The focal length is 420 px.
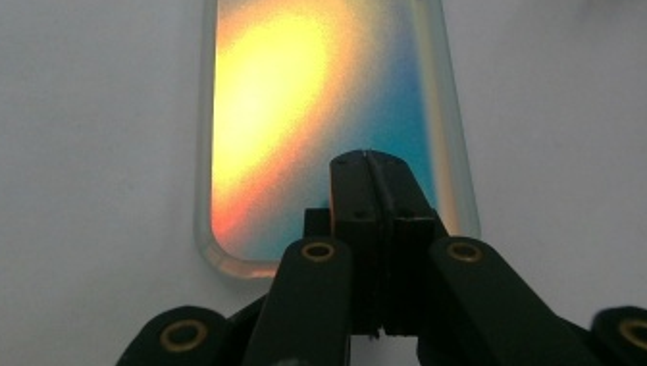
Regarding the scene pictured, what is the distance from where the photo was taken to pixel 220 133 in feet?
0.370

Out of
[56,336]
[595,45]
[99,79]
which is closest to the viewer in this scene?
[56,336]

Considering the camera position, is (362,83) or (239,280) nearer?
(239,280)

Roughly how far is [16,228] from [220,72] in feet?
0.207

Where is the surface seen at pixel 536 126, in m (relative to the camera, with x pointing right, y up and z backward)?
(0.074, 0.020, -0.145)

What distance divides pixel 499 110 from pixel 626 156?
0.176 feet

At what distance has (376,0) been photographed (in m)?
0.143

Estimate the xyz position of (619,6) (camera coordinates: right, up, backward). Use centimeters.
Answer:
(12.8, 7.6, -18.0)

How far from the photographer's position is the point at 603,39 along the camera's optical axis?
0.558 ft

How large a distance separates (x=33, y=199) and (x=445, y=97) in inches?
4.71

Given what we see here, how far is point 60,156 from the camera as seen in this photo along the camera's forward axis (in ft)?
0.328

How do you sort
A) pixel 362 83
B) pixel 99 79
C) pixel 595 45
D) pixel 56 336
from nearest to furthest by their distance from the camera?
pixel 56 336 → pixel 99 79 → pixel 362 83 → pixel 595 45

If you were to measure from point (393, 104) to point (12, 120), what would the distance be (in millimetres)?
103

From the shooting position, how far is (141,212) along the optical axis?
0.331 feet

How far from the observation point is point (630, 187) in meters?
0.147

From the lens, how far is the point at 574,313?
0.409ft

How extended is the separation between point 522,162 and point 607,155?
3.8 centimetres

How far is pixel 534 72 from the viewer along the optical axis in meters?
0.153

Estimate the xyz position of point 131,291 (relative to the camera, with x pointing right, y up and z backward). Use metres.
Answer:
(-0.044, -0.025, -0.095)

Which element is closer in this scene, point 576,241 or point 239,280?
point 239,280

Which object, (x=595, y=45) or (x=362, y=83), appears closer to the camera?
(x=362, y=83)

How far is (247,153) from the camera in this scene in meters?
0.113
